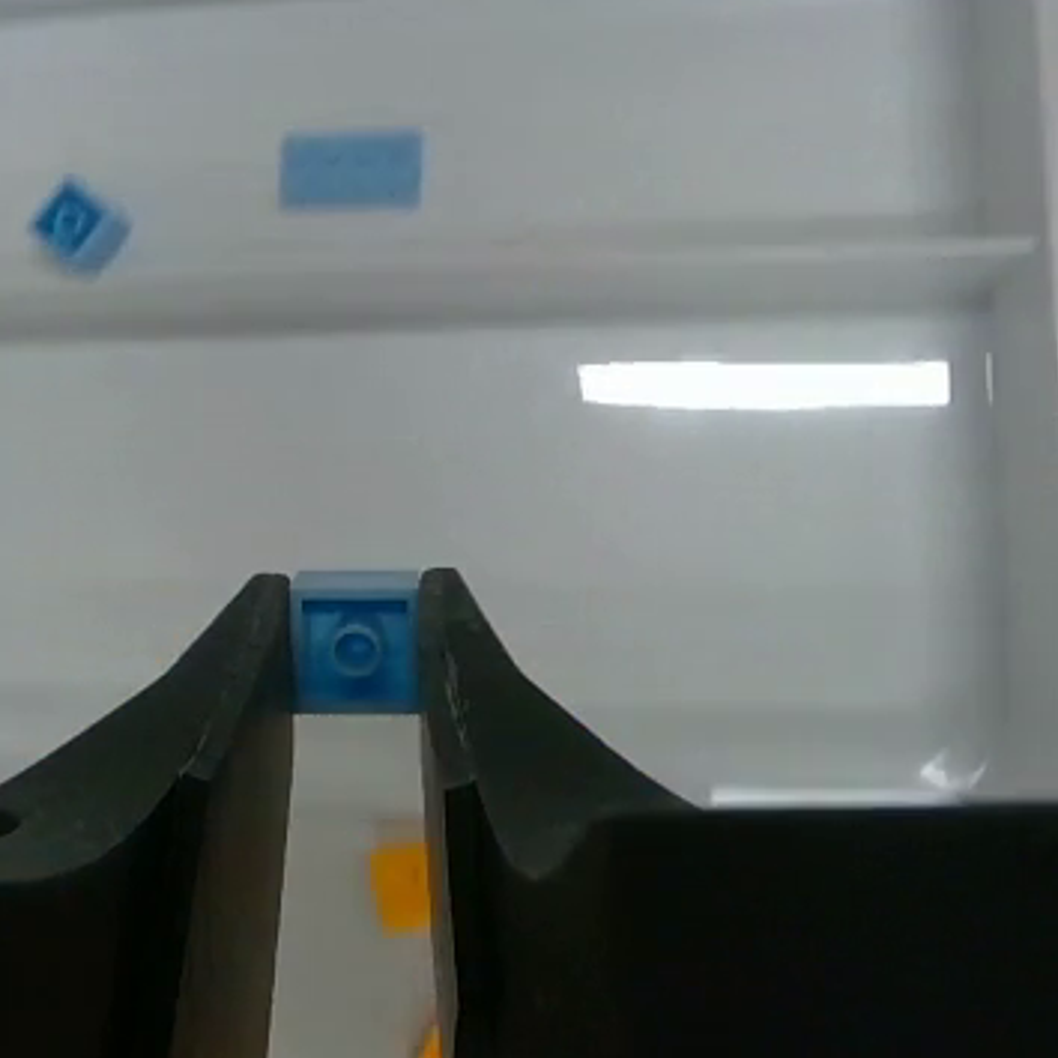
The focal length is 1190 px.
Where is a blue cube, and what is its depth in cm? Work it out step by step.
Pixel: (79, 228)
Edges: (46, 209), (115, 255)
Span in the image = √((115 − 46)² + (255 − 209)²) = 83 px
True span ≈ 1.9 cm
Depth = focal length × true span ÷ span in the image = 1190 × 1.9 ÷ 83 = 27.2 cm
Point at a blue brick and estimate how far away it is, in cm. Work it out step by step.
Pixel: (351, 623)
Edges: (354, 572), (354, 712)
Span in the image = 712 − 572 = 140 px
True span ≈ 1.6 cm
Depth = focal length × true span ÷ span in the image = 1190 × 1.6 ÷ 140 = 13.6 cm
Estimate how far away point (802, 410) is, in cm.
24.1
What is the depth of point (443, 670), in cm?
10.7
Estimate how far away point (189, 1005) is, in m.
0.07
